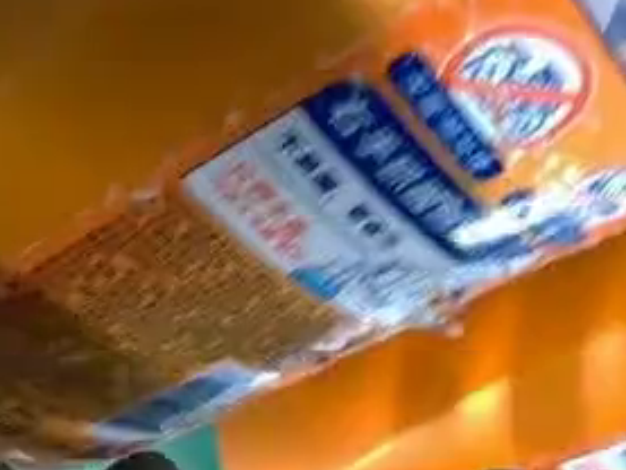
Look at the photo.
(1) How far is the spot at pixel (245, 161) from where the picture was taken, in m? A rough figure will do. Just the number.
Solution: 0.11
(2) What's the camera's distance to the spot at pixel (416, 260), in m? A rough figure will do. Just the number.
Solution: 0.13
(3) Could you check if the spot at pixel (143, 294) is closer to the camera than 0.053 metres?
Solution: no
(4) How far is the spot at pixel (584, 344) from me, looking through this camera, in m? A rough figure will do. Just the number.
Solution: 0.18
(5) Which is farther out, the spot at pixel (84, 414) or the spot at pixel (163, 260)?
Solution: spot at pixel (84, 414)
(6) What's the range from the camera to the spot at pixel (236, 308), in m? A rough figure will do. Just the number.
Solution: 0.13
(7) I'd like to know the distance between the spot at pixel (584, 344) and the spot at pixel (245, 161). In m, please. A rough figure will do. Just the number.
Solution: 0.09
(8) Not the pixel distance, the real one: how far is the spot at pixel (416, 260) from the spot at pixel (84, 414), in m? A rough figure will do. Just the number.
Solution: 0.06
